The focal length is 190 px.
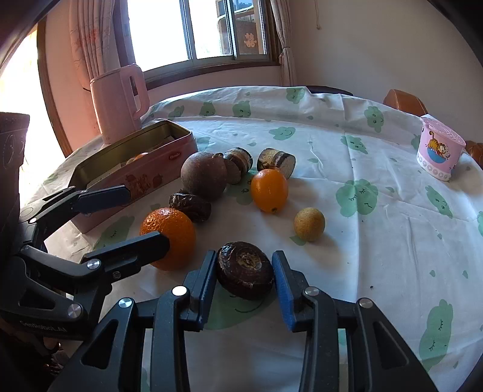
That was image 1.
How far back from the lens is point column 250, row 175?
around 212 mm
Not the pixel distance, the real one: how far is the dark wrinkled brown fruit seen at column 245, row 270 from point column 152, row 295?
around 78 mm
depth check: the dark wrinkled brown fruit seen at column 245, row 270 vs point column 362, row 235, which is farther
point column 362, row 235
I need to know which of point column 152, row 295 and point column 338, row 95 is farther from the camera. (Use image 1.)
point column 338, row 95
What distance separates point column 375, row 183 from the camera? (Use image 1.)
around 179 mm
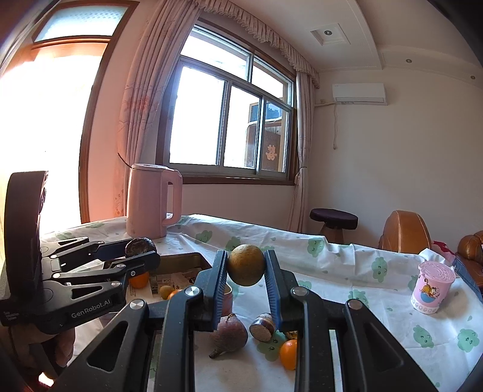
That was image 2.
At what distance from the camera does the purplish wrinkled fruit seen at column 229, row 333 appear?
around 172 mm
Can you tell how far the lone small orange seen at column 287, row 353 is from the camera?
around 160 mm
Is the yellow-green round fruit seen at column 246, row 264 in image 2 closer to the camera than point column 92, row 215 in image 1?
yep
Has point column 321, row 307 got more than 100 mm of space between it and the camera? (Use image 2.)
nope
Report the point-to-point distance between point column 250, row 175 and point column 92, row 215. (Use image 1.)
around 203 mm
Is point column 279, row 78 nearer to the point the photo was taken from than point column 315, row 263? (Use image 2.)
nope
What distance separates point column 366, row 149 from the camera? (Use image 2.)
around 1952 mm
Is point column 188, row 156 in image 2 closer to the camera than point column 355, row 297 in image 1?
nope
